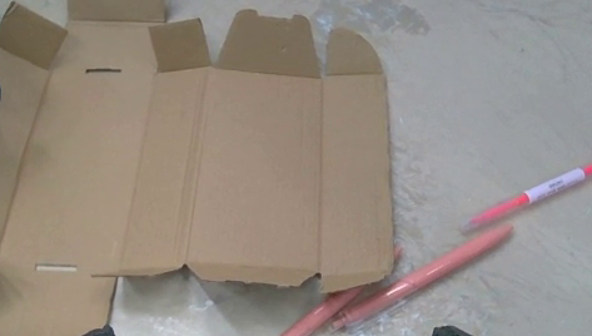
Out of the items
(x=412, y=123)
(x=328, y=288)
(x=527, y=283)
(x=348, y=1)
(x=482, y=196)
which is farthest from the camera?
(x=348, y=1)

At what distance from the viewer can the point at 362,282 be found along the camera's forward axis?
335 millimetres

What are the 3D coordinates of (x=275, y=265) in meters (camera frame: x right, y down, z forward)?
(-0.014, 0.066, 0.362)

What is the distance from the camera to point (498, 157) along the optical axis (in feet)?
1.361

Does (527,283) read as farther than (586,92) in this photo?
No

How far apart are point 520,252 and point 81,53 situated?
0.386 meters

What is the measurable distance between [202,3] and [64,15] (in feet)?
0.410

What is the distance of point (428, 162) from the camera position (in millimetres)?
413

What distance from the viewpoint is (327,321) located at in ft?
1.139

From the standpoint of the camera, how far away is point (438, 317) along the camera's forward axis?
1.143 ft

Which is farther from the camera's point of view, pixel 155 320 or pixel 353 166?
pixel 353 166

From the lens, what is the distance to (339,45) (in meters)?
0.473

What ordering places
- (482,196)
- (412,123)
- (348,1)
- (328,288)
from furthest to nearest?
(348,1) > (412,123) > (482,196) > (328,288)

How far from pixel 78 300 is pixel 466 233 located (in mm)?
271

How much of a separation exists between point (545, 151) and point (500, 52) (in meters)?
0.101

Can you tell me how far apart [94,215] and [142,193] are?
0.037 meters

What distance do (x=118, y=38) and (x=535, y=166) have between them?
359mm

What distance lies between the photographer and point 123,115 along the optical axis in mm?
438

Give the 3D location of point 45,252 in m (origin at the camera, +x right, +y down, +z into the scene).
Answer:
(-0.177, 0.060, 0.375)

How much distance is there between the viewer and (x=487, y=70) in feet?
1.508

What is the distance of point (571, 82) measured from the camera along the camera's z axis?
17.84 inches

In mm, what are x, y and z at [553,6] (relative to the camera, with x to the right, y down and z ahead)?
(226, -140, 498)

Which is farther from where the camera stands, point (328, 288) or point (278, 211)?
point (278, 211)
